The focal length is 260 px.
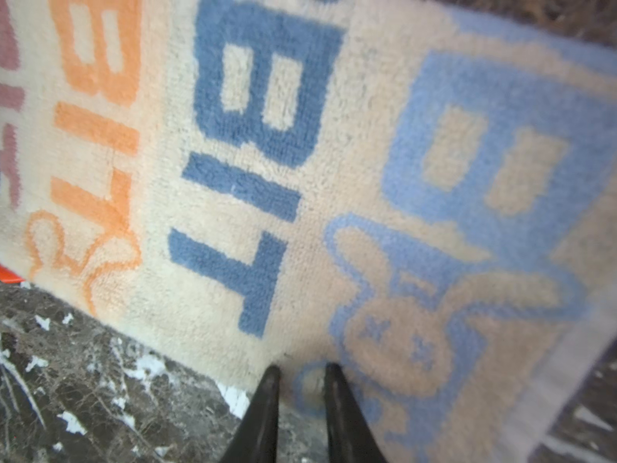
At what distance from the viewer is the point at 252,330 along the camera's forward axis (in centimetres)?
9.5

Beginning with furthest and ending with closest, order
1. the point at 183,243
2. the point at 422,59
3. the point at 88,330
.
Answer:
the point at 88,330, the point at 183,243, the point at 422,59

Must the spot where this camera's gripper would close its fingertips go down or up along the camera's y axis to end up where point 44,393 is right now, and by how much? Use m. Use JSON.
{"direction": "down", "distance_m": 0.038}

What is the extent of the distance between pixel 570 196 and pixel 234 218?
0.304 feet

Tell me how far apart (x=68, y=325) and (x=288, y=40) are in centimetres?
16.8

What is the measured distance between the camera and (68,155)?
0.097 m

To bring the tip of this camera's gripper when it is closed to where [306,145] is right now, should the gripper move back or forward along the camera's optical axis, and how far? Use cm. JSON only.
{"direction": "back", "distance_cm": 1.7}

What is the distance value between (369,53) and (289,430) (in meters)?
0.132

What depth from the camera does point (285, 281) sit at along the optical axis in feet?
0.288

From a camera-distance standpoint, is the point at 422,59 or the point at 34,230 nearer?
the point at 422,59

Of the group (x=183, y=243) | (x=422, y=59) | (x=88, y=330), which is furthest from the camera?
(x=88, y=330)

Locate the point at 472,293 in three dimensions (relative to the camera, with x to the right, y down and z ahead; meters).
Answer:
(0.047, 0.017, 0.076)

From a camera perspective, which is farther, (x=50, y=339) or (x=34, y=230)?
(x=50, y=339)

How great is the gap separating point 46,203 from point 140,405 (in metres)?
0.099

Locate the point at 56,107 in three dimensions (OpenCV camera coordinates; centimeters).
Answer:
(-9.4, -4.3, 9.4)

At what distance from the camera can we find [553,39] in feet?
0.206

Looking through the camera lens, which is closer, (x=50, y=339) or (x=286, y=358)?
(x=286, y=358)

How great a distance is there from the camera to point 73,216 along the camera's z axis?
0.332 feet

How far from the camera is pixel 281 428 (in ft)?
0.362

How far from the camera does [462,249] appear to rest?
2.92 inches

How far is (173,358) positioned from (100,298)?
3.9cm

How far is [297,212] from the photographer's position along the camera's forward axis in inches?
3.23

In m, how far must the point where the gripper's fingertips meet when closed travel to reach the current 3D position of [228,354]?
0.029

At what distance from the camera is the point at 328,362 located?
90 millimetres

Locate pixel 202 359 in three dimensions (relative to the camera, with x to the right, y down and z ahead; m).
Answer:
(-0.043, 0.049, 0.105)

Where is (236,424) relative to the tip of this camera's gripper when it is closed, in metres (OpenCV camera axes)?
(-0.029, 0.031, 0.022)

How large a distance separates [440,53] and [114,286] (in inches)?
5.27
